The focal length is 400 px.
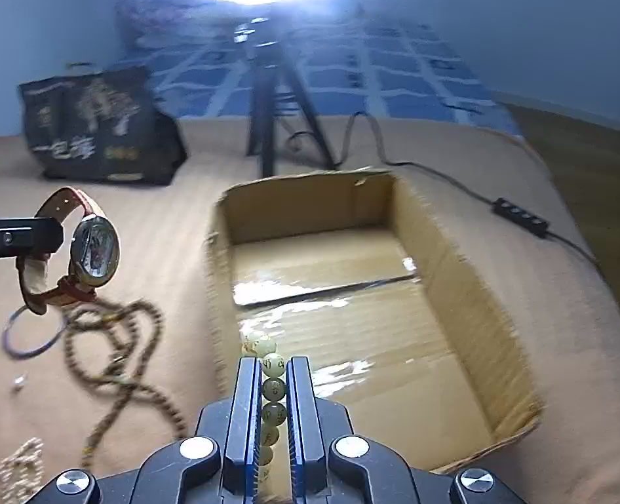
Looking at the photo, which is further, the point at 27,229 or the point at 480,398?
the point at 480,398

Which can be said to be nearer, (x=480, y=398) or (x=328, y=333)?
(x=480, y=398)

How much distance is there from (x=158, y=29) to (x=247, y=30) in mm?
857

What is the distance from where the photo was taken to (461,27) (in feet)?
4.488

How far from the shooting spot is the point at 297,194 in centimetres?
35.8

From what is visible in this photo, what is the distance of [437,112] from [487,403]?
0.542m

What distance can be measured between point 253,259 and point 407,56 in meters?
0.845

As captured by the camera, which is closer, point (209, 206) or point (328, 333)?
point (328, 333)

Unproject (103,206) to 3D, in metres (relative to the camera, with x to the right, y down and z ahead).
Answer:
(-0.243, -0.056, 0.432)

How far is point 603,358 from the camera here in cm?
28.0

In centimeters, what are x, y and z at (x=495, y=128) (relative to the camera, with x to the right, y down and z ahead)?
(31.8, -20.9, 61.1)

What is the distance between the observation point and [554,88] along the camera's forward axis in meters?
1.471

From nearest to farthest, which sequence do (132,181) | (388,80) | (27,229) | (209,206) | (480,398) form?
1. (27,229)
2. (480,398)
3. (209,206)
4. (132,181)
5. (388,80)

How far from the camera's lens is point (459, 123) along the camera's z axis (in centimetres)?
61.8

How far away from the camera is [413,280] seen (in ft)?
1.111

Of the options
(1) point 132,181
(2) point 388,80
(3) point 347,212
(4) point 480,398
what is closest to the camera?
(4) point 480,398

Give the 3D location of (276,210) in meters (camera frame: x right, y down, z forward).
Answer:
(-0.030, -0.038, 0.361)

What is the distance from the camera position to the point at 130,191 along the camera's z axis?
45.4 cm

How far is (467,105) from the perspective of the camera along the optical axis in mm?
693

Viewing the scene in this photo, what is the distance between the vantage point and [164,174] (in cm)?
45.4

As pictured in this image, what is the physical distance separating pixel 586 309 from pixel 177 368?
0.371m

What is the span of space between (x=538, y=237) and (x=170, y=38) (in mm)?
1094

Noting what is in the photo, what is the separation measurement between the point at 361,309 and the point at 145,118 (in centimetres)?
31.4
